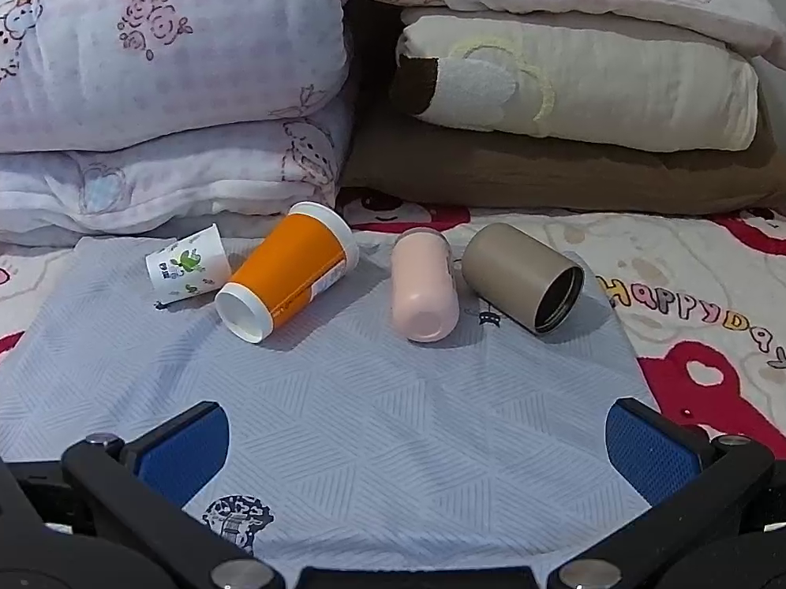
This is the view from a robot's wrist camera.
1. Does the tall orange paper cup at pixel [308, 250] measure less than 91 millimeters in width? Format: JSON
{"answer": true}
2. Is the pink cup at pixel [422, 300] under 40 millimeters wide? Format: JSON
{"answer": false}
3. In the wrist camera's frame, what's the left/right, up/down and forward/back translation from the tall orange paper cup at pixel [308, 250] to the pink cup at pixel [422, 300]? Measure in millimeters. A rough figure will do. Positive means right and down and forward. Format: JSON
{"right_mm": 105, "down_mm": 45, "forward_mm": -33}
